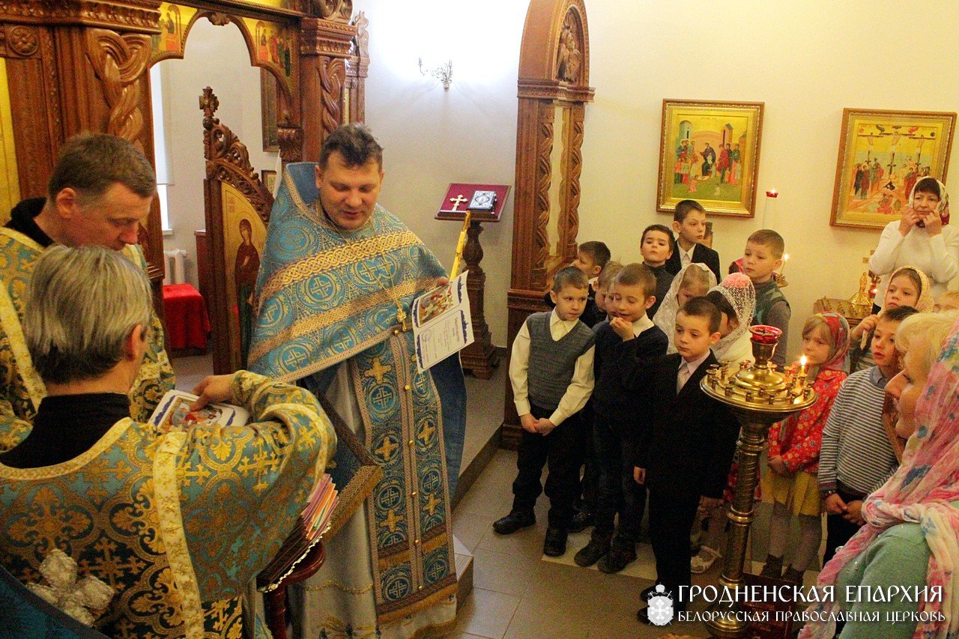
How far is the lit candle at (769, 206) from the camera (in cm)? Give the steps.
Edges: (772, 188), (767, 229)
Physical span ≈ 34.1 cm
Span in the image = √((772 − 767)² + (229 − 188)²) = 41 px
Focal length ≈ 800 px
Depth = focal length × physical span ÷ span in the image = 800 × 34.1 ÷ 41 = 665.4 cm
